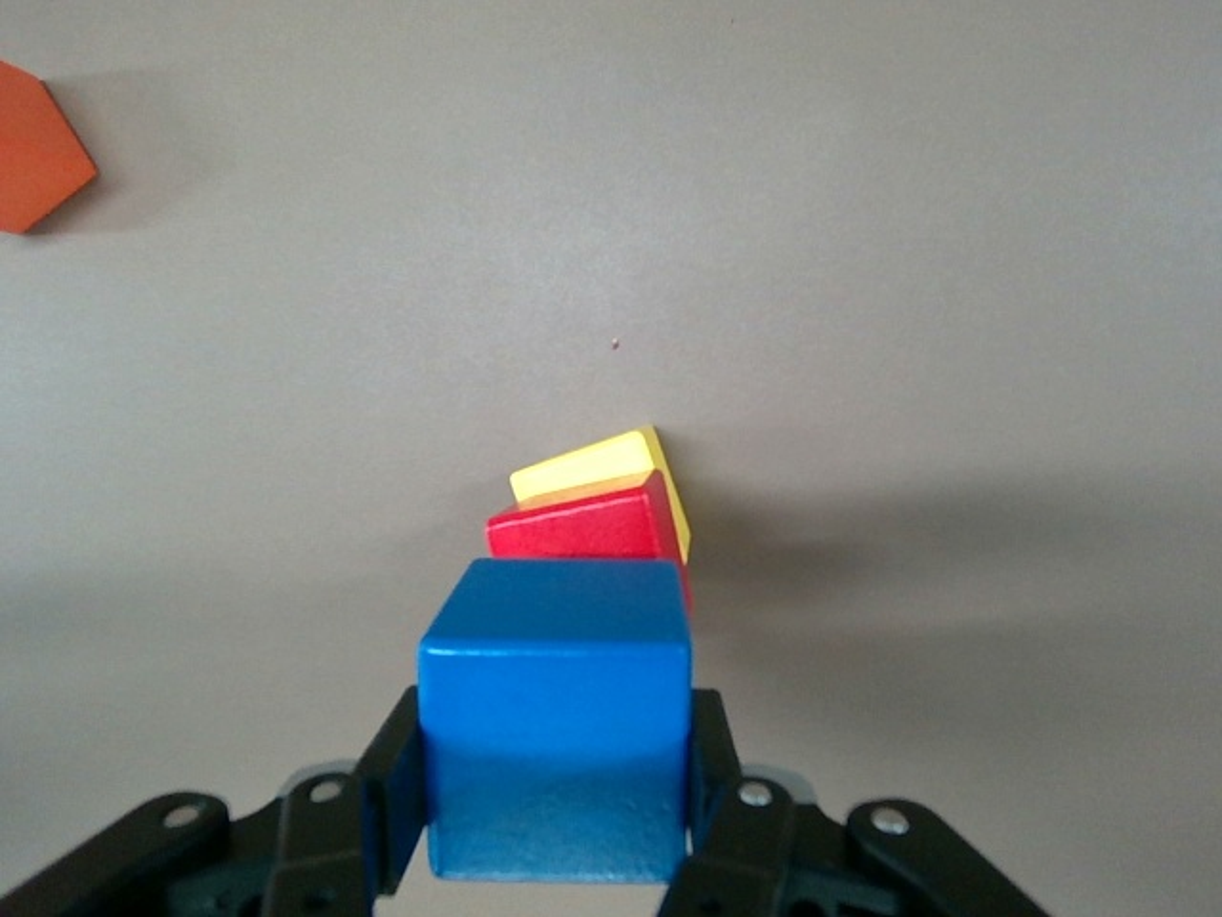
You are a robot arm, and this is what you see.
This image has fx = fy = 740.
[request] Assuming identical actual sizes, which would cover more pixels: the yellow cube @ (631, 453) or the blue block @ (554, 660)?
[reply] the blue block
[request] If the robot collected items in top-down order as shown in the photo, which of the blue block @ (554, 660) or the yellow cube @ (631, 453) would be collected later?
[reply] the blue block
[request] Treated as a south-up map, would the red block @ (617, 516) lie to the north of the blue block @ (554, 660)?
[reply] no
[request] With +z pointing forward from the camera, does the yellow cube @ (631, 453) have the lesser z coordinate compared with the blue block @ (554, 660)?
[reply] no
